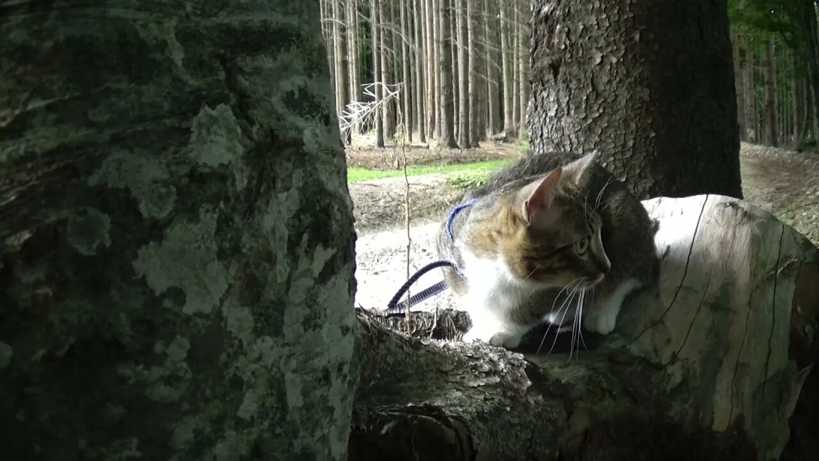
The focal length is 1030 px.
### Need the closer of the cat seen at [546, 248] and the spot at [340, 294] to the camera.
The spot at [340, 294], it seems.

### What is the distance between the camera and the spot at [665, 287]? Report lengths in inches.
Around 54.2 in.

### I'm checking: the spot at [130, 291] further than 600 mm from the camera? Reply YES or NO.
YES

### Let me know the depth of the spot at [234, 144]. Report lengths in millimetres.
It's roughly 932 mm from the lens.

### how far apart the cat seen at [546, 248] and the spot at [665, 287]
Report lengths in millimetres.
The distance is about 181 mm.

